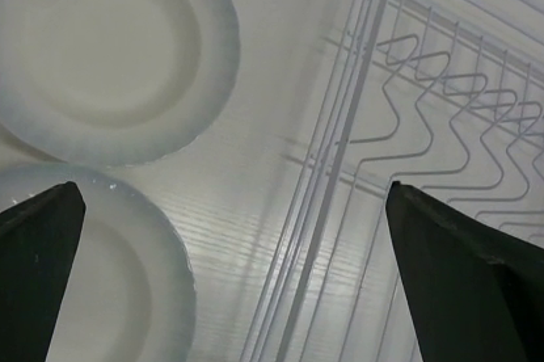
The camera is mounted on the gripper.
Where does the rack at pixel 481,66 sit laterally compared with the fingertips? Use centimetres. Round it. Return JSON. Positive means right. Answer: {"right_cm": 23}
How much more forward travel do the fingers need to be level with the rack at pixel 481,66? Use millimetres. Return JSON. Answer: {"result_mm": 284}
